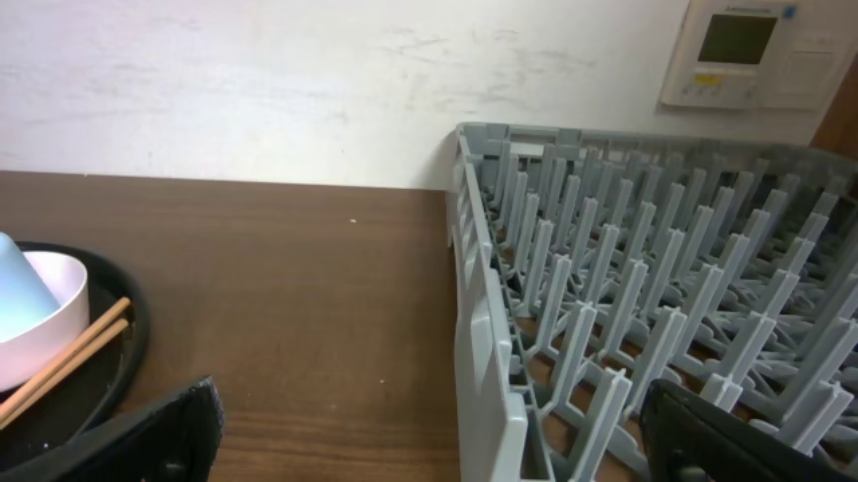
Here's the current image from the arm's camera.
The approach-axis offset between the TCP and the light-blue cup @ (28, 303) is 17.4 cm.
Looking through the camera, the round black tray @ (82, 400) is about 28.2 cm away.
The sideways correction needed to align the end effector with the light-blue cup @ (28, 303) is 27.0 cm left.
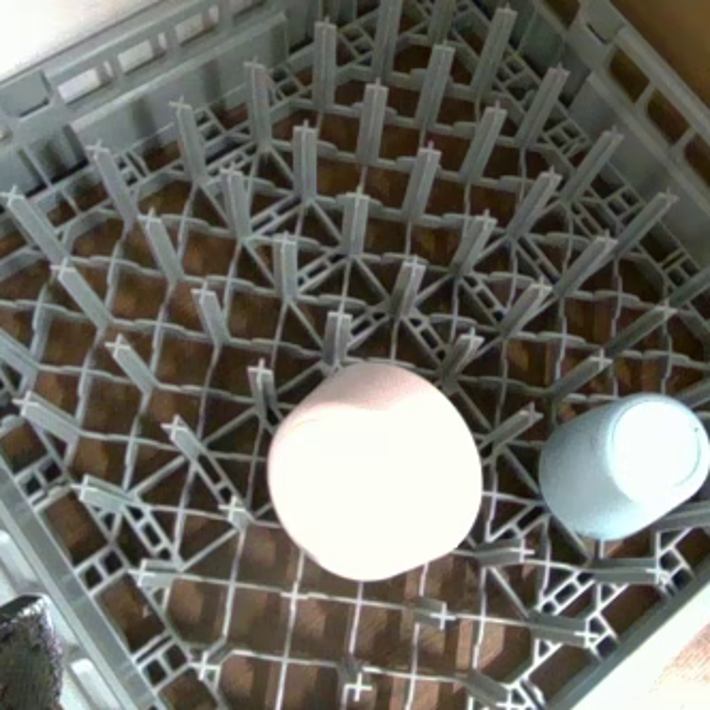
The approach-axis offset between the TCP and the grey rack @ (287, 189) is 43.2 cm.
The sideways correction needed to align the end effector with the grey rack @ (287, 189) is 7.1 cm left.
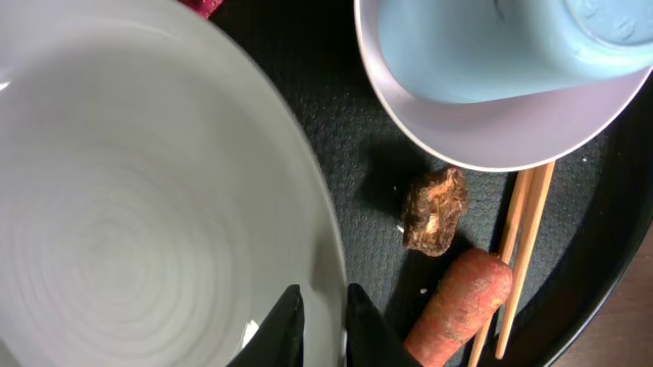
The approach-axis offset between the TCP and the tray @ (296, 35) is 9.4 cm.
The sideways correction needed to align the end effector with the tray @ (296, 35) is 1.3 cm left.
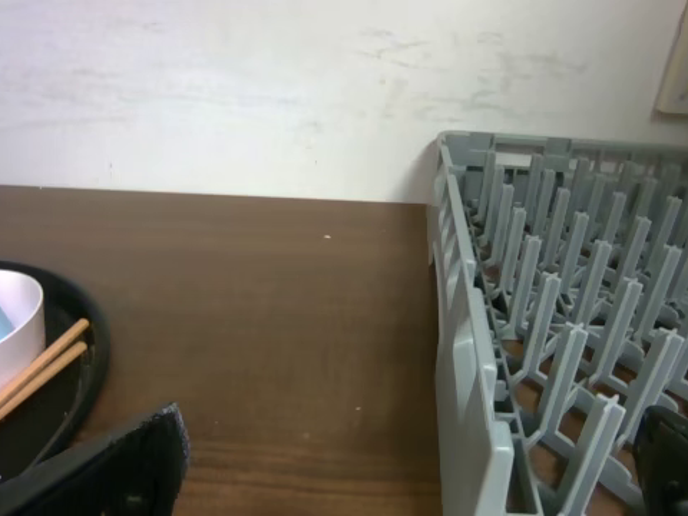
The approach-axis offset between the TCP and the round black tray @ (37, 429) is 13.9 cm.
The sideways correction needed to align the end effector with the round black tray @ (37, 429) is 22.6 cm left.
